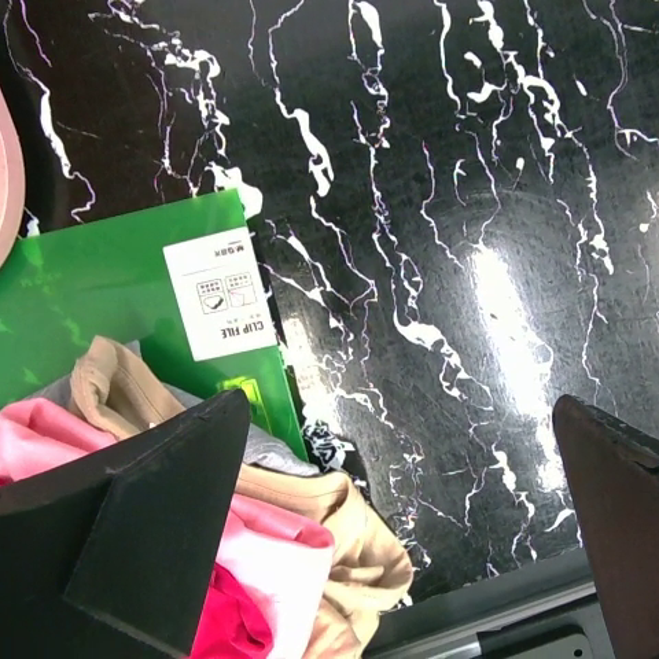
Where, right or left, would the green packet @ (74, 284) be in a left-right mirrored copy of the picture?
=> right
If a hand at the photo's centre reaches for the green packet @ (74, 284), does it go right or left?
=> left
